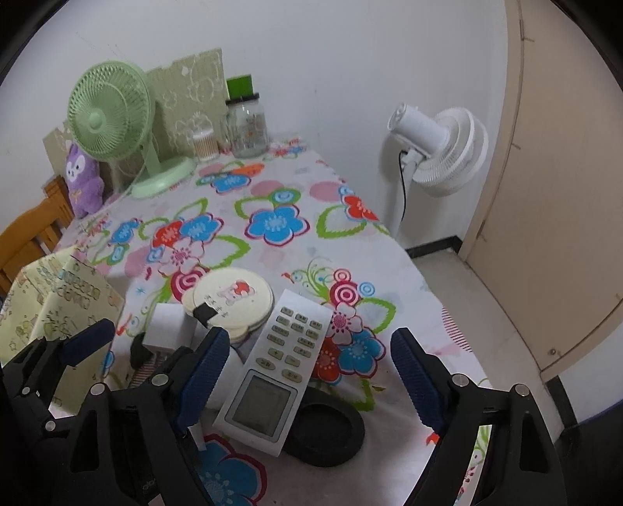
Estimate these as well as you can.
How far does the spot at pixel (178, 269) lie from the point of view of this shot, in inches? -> ~10.2 in
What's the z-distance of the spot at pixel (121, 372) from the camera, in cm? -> ~16.6 cm
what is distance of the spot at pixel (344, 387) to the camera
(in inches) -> ~6.4 in
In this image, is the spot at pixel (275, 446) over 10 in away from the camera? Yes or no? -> no
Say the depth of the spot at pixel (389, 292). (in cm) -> ~21.7 cm
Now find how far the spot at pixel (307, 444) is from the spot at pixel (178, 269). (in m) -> ~0.235 m
